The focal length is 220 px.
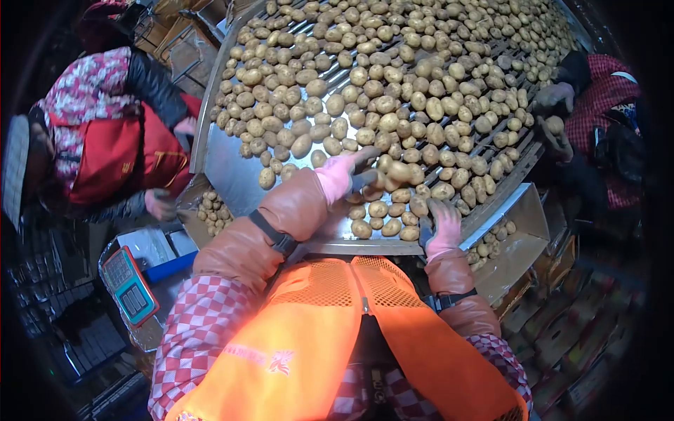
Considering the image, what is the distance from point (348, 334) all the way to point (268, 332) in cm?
8.3

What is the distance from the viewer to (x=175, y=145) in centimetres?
57.6

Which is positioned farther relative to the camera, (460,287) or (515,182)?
(515,182)

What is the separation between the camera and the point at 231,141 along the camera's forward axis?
57.7 centimetres

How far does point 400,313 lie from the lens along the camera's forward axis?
235 mm

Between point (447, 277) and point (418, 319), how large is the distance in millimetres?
215

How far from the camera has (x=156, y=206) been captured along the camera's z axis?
0.553 m

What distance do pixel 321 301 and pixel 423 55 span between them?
66.4 cm

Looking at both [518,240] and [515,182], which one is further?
[518,240]

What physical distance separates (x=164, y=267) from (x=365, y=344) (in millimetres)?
900

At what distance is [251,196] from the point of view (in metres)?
0.579

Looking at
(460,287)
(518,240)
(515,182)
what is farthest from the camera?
(518,240)

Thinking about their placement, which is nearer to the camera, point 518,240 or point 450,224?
point 450,224

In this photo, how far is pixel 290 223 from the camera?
13.41 inches

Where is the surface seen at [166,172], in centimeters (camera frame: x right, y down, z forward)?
(-58.2, -11.1, 60.1)

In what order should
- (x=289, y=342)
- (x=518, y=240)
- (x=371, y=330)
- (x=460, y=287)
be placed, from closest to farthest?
(x=289, y=342) → (x=371, y=330) → (x=460, y=287) → (x=518, y=240)

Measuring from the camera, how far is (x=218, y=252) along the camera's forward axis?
0.936ft

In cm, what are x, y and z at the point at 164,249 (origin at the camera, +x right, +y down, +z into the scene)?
(-73.9, 20.9, 74.4)

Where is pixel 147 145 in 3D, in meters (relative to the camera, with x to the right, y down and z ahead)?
(-0.577, -0.183, 0.483)

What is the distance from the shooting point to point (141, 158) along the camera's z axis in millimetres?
469

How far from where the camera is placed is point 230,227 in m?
0.319

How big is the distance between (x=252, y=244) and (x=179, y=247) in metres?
0.759

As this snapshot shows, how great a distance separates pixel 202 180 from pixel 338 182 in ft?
1.981
